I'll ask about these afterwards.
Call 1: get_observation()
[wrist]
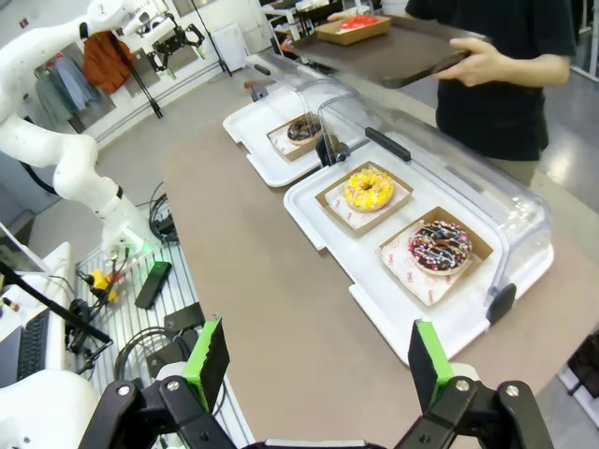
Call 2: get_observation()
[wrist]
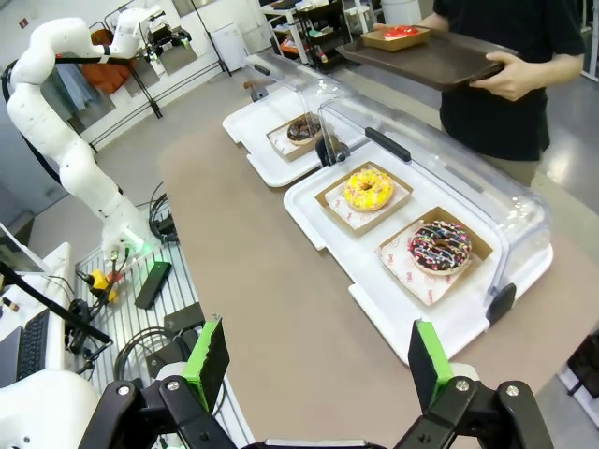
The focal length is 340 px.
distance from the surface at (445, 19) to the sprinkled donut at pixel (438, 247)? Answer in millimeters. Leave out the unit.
556
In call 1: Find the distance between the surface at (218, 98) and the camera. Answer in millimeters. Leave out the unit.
3374
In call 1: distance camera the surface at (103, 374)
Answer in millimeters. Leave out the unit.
751
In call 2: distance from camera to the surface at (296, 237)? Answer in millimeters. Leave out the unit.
651
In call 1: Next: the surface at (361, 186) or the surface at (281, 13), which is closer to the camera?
surface at (361, 186)
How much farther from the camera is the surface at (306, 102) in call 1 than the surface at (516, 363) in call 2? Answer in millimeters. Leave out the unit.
267
